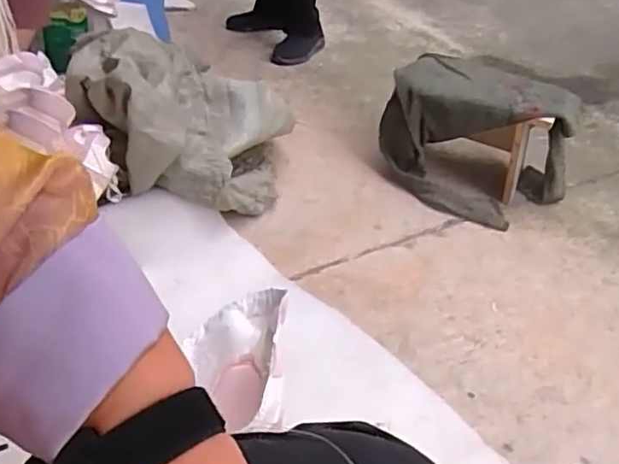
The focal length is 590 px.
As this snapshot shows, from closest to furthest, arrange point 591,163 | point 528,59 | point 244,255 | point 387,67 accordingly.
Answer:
point 244,255
point 591,163
point 387,67
point 528,59

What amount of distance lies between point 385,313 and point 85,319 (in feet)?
2.895

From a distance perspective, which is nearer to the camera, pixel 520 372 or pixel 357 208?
pixel 520 372

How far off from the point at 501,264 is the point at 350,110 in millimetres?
658

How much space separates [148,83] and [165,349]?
93.3 cm

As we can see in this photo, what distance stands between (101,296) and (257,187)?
1.031m

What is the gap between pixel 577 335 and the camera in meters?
1.074

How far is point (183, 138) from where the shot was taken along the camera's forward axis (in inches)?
43.46

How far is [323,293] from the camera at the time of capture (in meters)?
1.109

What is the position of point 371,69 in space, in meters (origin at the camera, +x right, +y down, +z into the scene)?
(0.199, -0.517, 1.869)

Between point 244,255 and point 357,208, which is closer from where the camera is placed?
point 244,255

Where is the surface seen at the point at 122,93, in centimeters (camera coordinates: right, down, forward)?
(-33.1, -24.5, 103.7)

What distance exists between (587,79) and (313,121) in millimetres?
1032

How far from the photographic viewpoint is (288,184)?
134.1cm

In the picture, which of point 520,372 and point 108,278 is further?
point 520,372

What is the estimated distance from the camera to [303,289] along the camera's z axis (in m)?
1.104

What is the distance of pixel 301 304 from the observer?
1063 millimetres

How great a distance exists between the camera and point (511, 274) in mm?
1184

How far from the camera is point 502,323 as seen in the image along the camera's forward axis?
1.074m

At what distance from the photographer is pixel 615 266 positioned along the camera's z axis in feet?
4.097

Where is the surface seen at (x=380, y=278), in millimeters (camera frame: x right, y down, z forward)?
(137, 91, 1133)

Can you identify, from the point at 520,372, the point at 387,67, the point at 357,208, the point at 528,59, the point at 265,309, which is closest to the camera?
the point at 265,309

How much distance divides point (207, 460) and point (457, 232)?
1113mm
